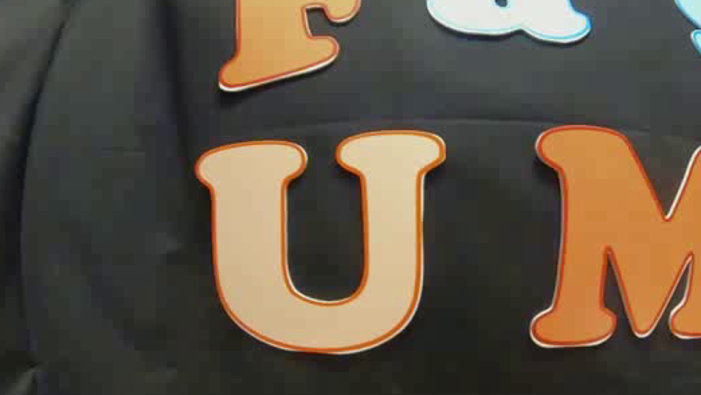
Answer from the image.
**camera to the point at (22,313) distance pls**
46.4 cm

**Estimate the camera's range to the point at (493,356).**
48.5 cm

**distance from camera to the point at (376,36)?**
58.8 cm

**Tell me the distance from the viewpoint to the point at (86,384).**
47.1 cm

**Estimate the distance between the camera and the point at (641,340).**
43.6 cm

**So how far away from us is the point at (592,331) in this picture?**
45.6 cm

